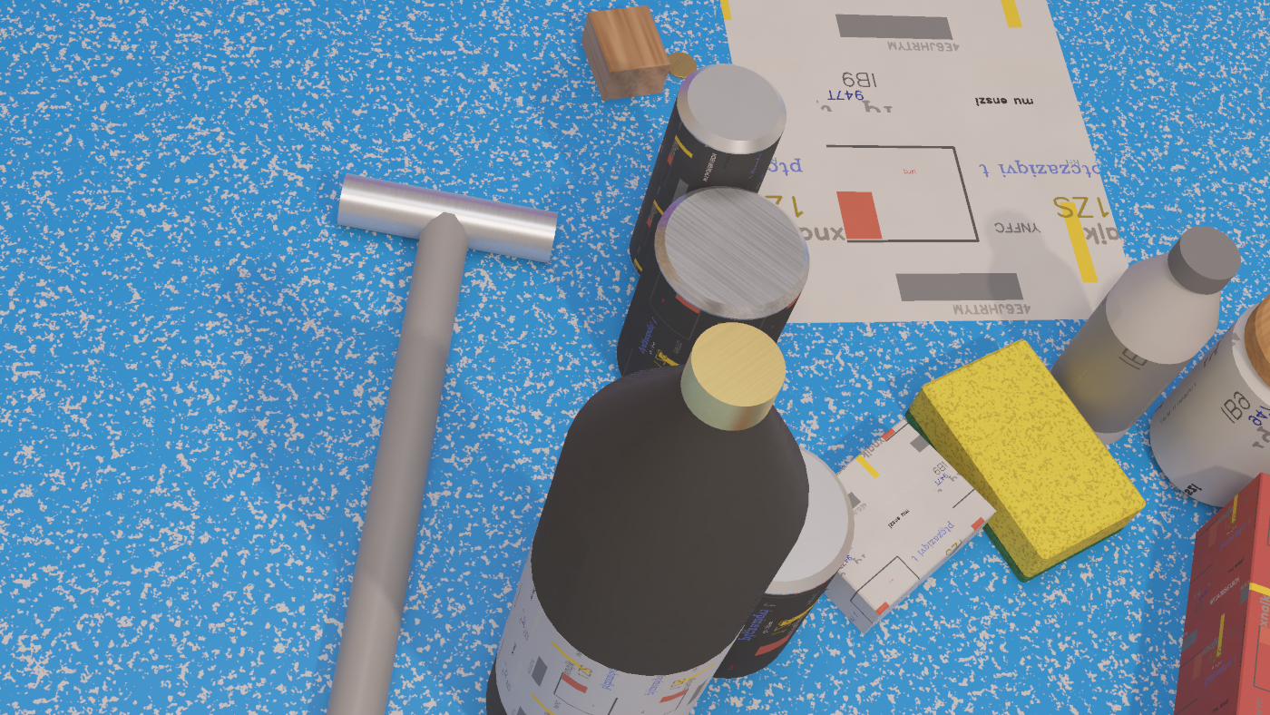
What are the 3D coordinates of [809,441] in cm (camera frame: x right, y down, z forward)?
(8.9, 4.3, 90.2)

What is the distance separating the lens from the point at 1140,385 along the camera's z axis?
2.876ft

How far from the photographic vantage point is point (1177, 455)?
0.911 m

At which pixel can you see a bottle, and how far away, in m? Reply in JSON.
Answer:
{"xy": [1147, 331], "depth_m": 0.845}

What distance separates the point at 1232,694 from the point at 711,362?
1.264ft

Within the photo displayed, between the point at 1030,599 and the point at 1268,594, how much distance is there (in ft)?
0.375

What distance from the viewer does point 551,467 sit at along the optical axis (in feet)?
2.846

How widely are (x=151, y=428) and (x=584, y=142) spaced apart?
28.6 cm

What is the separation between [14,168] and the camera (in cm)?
89.8

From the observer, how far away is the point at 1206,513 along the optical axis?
924 millimetres

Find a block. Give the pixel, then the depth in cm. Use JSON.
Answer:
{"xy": [625, 53], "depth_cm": 97.5}

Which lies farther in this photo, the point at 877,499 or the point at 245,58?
the point at 245,58

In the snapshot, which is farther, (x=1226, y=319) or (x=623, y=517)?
(x=1226, y=319)

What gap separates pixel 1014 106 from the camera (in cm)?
104.4

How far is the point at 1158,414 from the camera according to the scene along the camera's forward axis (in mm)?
931

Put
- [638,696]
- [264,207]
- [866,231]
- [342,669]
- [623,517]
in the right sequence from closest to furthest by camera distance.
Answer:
[623,517]
[638,696]
[342,669]
[264,207]
[866,231]

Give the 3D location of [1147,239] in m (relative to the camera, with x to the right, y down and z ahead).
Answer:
(0.293, -0.068, 1.012)

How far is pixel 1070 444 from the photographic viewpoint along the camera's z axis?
89.2cm

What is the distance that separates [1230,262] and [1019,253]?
0.179 m
